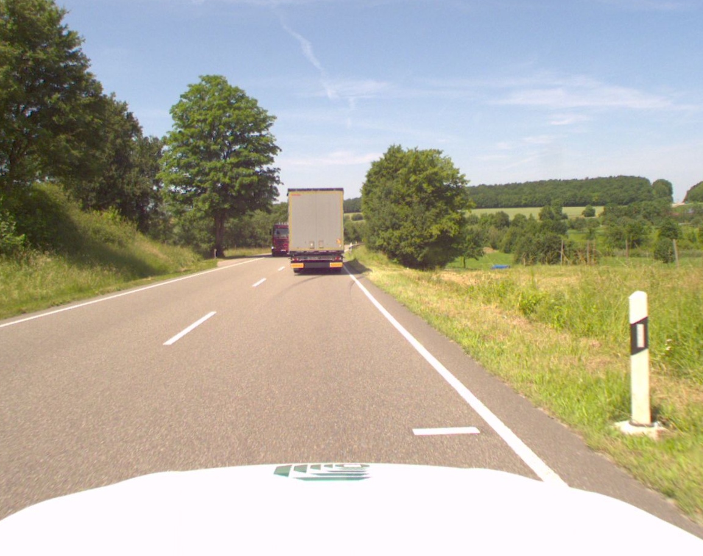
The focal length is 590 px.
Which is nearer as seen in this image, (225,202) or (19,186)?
(19,186)

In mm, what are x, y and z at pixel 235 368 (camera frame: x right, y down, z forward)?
(-1434, 1064, 7134)

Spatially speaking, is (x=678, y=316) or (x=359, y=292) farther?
(x=359, y=292)

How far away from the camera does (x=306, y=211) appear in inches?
1023

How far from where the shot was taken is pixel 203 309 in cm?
1345

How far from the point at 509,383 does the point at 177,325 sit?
6.75 meters

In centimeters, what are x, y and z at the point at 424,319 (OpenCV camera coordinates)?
(133, 74, 1136)

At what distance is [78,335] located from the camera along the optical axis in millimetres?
9810

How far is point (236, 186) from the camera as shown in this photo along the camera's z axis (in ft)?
183

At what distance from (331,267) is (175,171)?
39112 mm

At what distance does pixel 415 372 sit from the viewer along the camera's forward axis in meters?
6.84

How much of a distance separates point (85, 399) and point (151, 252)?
32.5 metres

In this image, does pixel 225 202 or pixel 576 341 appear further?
pixel 225 202

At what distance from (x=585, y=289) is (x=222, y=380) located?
614 cm

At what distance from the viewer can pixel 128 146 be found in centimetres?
6204

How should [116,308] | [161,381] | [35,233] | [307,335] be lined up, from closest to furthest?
1. [161,381]
2. [307,335]
3. [116,308]
4. [35,233]

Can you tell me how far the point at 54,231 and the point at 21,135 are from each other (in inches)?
179

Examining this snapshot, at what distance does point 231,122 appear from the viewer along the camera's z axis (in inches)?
2233

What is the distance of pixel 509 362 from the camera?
699 cm

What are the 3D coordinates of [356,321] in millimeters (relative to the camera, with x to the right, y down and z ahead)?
(37, 788, 11203)

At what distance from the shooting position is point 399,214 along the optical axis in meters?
53.1

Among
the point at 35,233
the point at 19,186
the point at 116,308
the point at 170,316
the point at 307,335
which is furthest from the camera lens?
the point at 19,186

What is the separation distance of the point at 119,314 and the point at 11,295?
624cm
